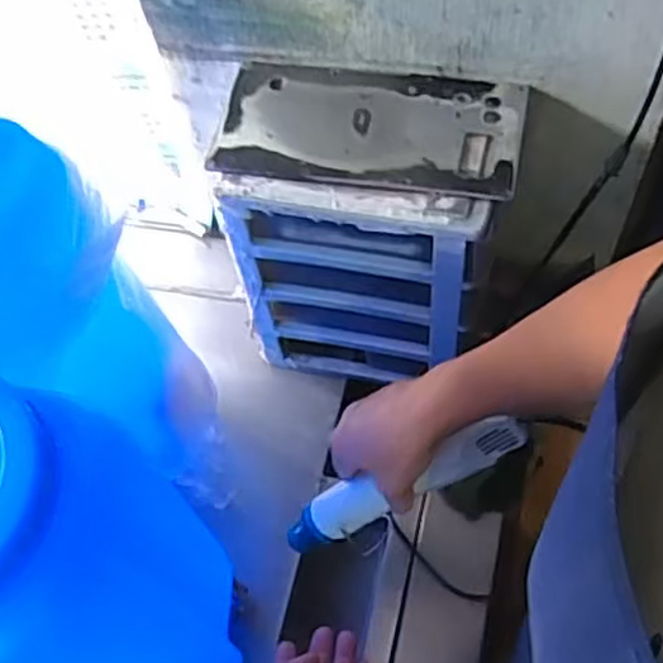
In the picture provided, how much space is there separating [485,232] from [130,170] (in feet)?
1.698

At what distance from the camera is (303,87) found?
0.695 m

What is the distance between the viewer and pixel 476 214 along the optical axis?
606mm

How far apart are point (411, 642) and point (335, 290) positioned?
40.3cm

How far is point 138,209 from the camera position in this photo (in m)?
0.990

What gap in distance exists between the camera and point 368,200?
62.5 cm

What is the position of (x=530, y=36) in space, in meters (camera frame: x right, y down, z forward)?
(0.158, -0.224, 0.635)

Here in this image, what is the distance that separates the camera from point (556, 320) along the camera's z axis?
0.476 metres

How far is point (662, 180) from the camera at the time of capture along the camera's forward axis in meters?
0.771

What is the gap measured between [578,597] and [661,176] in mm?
604

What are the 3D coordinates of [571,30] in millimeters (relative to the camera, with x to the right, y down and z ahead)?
(187, -225, 625)

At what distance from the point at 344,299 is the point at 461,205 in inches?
6.21

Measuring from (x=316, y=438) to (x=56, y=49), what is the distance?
0.442 meters

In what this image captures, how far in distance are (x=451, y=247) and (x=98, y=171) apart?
0.515 metres

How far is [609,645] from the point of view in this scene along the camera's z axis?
236mm

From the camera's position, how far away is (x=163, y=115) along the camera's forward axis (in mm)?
852

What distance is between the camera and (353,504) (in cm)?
62.2

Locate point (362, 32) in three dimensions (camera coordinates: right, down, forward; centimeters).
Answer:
(3.0, -23.6, 67.4)
